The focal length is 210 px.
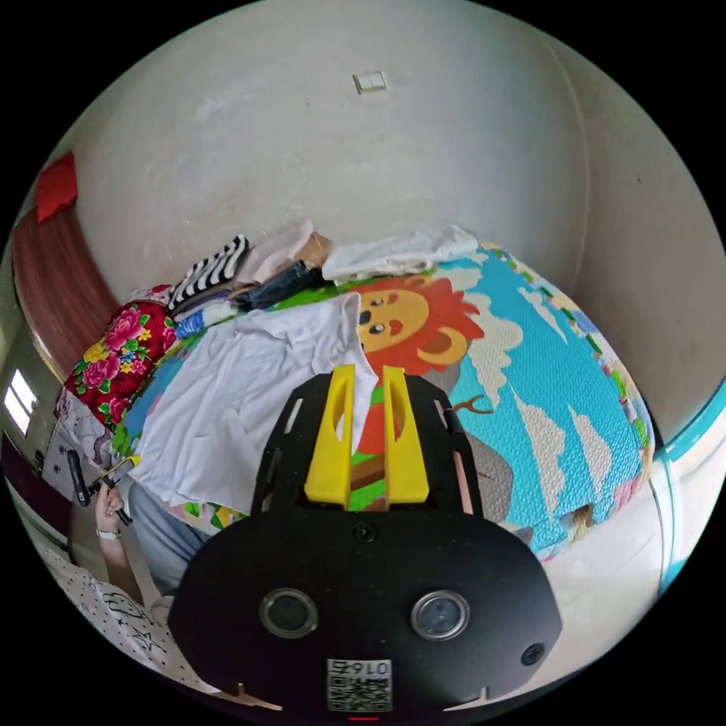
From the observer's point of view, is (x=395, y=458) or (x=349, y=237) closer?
(x=395, y=458)

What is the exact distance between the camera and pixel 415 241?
2.328 ft

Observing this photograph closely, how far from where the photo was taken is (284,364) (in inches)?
18.85

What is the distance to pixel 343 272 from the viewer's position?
687 mm

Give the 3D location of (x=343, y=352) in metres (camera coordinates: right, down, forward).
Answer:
(-0.044, -0.032, 0.411)

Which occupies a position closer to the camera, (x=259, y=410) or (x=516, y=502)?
(x=516, y=502)

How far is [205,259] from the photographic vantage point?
0.957 m

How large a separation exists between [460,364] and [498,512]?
0.797 feet

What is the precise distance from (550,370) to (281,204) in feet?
4.166

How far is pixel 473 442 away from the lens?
0.862ft

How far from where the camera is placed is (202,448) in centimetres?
37.5

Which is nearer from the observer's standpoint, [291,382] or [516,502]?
[516,502]

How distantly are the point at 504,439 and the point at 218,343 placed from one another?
917 mm

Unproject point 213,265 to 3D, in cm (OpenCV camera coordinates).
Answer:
(-78.5, -53.2, 85.9)

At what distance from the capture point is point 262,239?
0.989m

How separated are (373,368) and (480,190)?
1136 millimetres

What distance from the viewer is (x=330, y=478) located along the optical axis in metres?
0.063

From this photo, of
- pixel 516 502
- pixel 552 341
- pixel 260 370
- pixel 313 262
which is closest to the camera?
pixel 516 502

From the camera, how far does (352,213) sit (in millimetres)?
910

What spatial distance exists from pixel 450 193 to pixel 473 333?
0.926m

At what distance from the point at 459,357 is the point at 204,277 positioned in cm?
112.1

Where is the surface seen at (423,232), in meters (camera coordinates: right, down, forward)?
(0.239, -0.567, 0.764)

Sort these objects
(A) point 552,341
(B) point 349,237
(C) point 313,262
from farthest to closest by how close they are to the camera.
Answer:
(B) point 349,237
(C) point 313,262
(A) point 552,341
